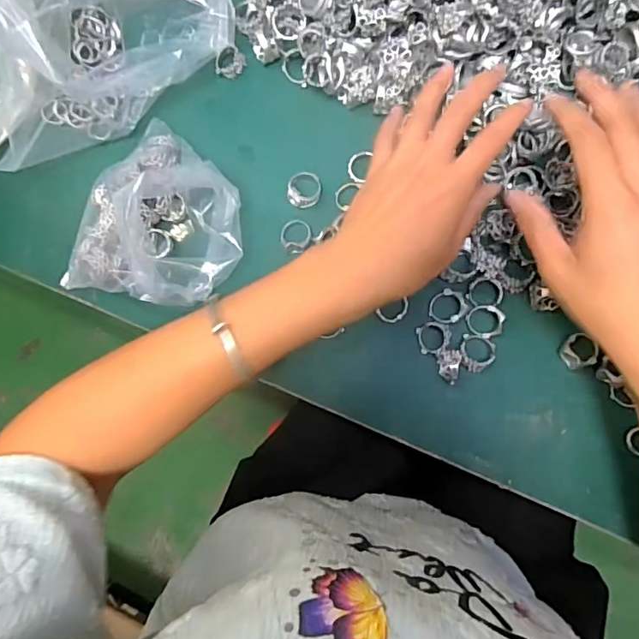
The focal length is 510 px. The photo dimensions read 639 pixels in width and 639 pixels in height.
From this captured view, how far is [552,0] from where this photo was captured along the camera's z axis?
1.082 feet

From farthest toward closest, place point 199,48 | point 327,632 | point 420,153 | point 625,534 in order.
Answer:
point 199,48 > point 625,534 > point 420,153 > point 327,632

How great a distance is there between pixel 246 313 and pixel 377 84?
19.3cm

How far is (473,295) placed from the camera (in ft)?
1.176

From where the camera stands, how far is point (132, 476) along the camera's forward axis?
3.661 ft

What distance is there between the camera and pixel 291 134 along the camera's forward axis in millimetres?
387

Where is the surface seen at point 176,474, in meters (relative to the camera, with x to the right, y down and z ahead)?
(-0.333, 0.362, 1.191)

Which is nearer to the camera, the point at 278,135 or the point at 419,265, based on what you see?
the point at 419,265

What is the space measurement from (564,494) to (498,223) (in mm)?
190

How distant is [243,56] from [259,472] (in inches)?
14.60

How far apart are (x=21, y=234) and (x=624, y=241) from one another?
416mm

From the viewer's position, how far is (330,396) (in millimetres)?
367

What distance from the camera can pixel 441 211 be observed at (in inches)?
10.98

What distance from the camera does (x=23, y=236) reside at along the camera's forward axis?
40.4 centimetres

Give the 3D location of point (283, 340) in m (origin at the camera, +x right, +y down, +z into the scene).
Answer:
(-0.021, 0.012, 0.292)

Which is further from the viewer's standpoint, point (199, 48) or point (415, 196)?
point (199, 48)

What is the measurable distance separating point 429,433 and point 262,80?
29.2 centimetres

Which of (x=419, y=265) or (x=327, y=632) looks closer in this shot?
(x=327, y=632)

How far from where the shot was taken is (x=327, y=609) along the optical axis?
0.206 meters

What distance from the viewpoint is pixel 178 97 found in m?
0.396

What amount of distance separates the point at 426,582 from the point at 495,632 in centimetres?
4.1

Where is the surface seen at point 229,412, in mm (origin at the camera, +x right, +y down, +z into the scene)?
(-227, 235, 1285)

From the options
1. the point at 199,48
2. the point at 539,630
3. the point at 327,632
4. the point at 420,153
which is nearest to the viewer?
the point at 327,632
